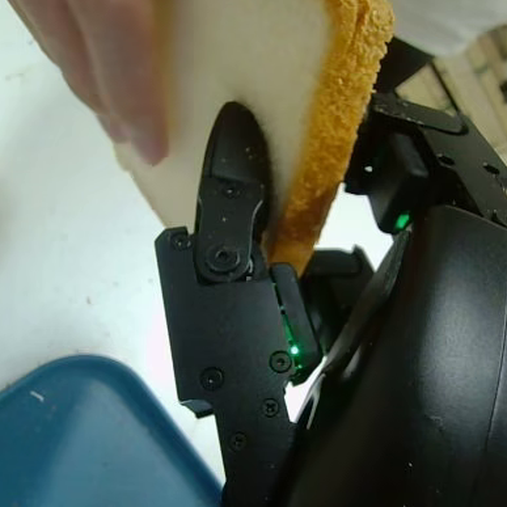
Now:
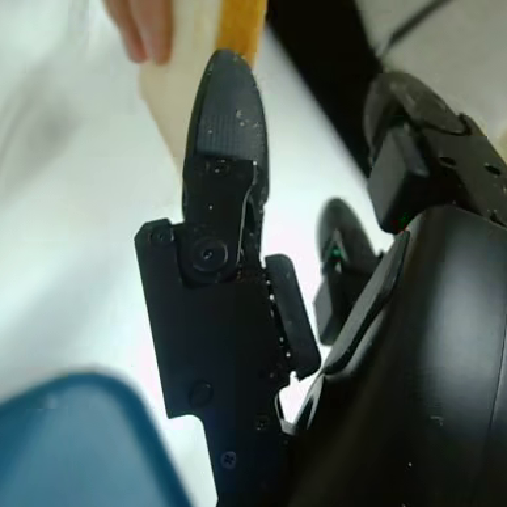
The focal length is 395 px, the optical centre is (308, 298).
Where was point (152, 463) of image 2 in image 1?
[156, 432]
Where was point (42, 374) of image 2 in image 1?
[24, 362]
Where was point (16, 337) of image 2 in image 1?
out of view
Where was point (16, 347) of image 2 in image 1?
out of view
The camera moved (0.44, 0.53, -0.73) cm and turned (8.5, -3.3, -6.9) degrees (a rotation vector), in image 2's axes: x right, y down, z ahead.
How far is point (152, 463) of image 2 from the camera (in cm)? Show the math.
In image 1: (156, 432)
Lens distortion: small
Corrected for the turn = (156, 432) rotated by (-8.5, 3.3, 6.9) degrees = (154, 478)
Disparity in y = 478 - 463 = 15 px
Pixels from centre = 478 - 298 = 180 px
Depth = (focal length * move down - pixels from centre * move ahead) / disparity = (395 * 0.53 - 180 * (-0.73)) / 15 = (209.35 - (-131.4)) / 15 = 340.75 / 15 = 22.7 cm
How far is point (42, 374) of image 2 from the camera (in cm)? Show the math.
In image 1: (24, 362)
Lens distortion: small
Corrected for the turn = (24, 362) rotated by (-8.5, 3.3, 6.9) degrees = (41, 387)
Disparity in y = 387 - 374 = 13 px
Pixels from centre = 387 - 298 = 89 px
Depth = (focal length * move down - pixels from centre * move ahead) / disparity = (395 * 0.53 - 89 * (-0.73)) / 13 = (209.35 - (-64.97)) / 13 = 274.32 / 13 = 21.1 cm
